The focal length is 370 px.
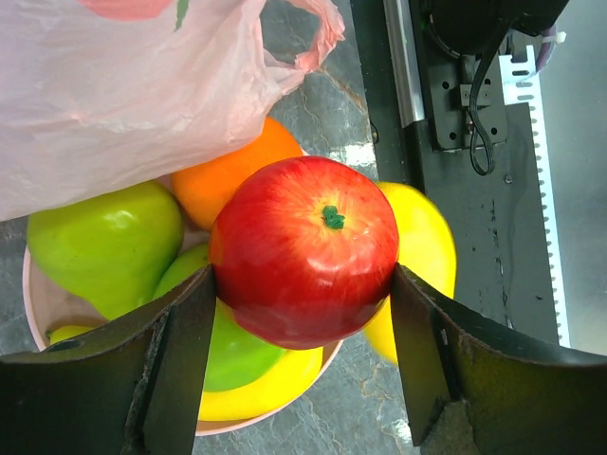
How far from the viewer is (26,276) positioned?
0.20 m

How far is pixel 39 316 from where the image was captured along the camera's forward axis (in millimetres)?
204

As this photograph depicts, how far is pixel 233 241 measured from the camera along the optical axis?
130 millimetres

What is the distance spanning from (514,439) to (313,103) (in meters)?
0.25

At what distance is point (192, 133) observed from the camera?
0.13 meters

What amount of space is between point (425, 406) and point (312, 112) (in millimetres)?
219

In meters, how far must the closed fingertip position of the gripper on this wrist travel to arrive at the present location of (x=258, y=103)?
0.07

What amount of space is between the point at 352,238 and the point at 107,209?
0.12m

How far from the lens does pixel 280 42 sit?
266 mm

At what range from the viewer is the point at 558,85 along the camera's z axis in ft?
1.09

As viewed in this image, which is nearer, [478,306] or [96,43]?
[96,43]

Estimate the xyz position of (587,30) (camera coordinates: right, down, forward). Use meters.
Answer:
(0.256, -0.182, 0.338)

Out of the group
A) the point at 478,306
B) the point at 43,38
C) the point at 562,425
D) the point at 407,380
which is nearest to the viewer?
the point at 562,425

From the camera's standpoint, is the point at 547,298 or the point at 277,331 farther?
the point at 547,298

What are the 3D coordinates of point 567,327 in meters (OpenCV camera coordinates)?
(0.238, 0.091, 0.338)

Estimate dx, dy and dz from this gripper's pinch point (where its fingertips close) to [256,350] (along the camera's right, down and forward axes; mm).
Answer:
(-23, 39, 27)

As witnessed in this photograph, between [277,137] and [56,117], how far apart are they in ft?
0.35

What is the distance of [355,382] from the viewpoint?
28.6cm

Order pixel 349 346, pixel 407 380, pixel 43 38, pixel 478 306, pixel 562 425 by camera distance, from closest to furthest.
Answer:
pixel 562 425 < pixel 43 38 < pixel 407 380 < pixel 349 346 < pixel 478 306

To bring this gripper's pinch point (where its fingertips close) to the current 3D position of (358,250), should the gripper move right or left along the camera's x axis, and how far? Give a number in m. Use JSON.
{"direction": "right", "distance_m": 0.019}

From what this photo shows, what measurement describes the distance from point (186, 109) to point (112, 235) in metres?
0.08

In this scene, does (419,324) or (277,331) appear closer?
(419,324)

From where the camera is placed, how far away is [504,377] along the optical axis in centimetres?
6.3

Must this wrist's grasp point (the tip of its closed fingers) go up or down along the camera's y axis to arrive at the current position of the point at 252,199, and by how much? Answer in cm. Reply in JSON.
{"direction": "up", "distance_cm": 2.9}

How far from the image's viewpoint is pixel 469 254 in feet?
1.01

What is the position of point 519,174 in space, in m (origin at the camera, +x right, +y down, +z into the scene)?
(0.181, -0.047, 0.318)

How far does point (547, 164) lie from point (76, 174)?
0.36m
